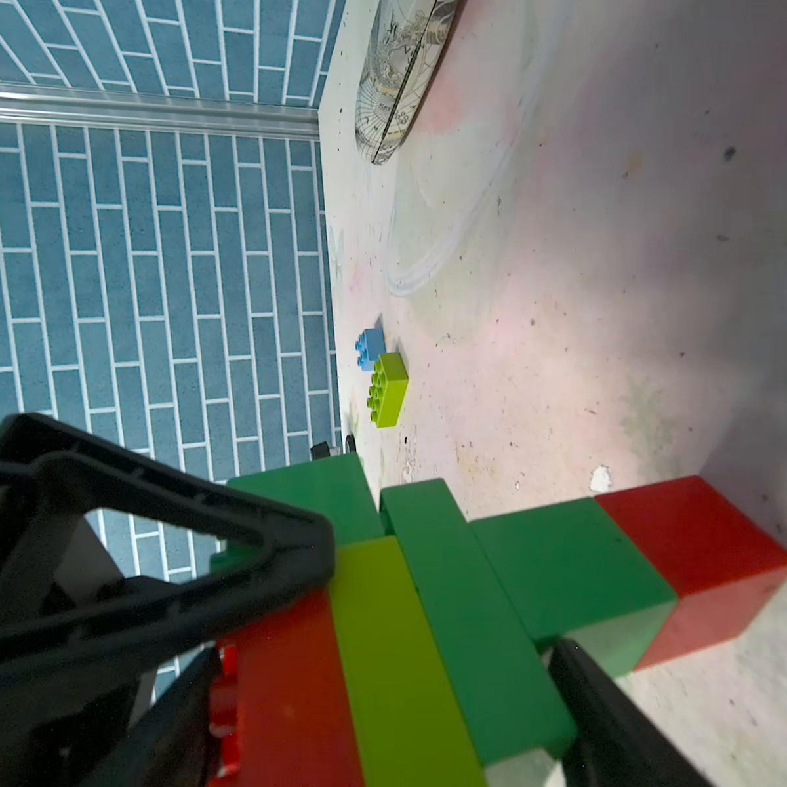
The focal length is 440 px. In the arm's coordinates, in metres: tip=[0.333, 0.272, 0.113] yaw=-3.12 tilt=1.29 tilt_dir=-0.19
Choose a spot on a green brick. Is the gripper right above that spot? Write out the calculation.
Green brick: at (515, 711)
Spot straight below the gripper: (382, 658)
Gap right in the picture ≈ 0.024 m
Gap up in the picture ≈ 0.006 m (measured in the arm's xy plane; from this camera angle, the point appears below the landing spot)
Picture right, in the arm's axes = (cos(yaw), sin(yaw)) = (cos(-3.12), sin(-3.12)) = (-1.000, -0.022)
Picture up, in the arm's axes = (-sin(yaw), cos(yaw)) = (0.022, -1.000)
Move = gap right × picture right + gap up × picture up = 0.024 × (-1.000, -0.022) + 0.006 × (0.022, -1.000) = (-0.024, -0.007) m
New position = tip + move = (0.333, 0.272) + (-0.024, -0.007) = (0.309, 0.265) m
Length of the move = √((-0.024)² + (-0.007)²) = 0.025 m
Lined up (within 0.02 m)? 0.025 ≥ 0.02, so no
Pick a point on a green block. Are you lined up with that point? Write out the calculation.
Green block: at (585, 588)
Spot straight below the gripper: (382, 658)
Gap right in the picture ≈ 0.006 m
Gap up in the picture ≈ 0.011 m
Picture right, in the arm's axes = (cos(yaw), sin(yaw)) = (cos(-3.12), sin(-3.12)) = (-1.000, -0.022)
Picture up, in the arm's axes = (-sin(yaw), cos(yaw)) = (0.022, -1.000)
Move = gap right × picture right + gap up × picture up = 0.006 × (-1.000, -0.022) + 0.011 × (0.022, -1.000) = (-0.006, -0.011) m
New position = tip + move = (0.333, 0.272) + (-0.006, -0.011) = (0.327, 0.261) m
Length of the move = √((-0.006)² + (-0.011)²) = 0.013 m
Lined up (within 0.02 m)? 0.013 < 0.02, so yes
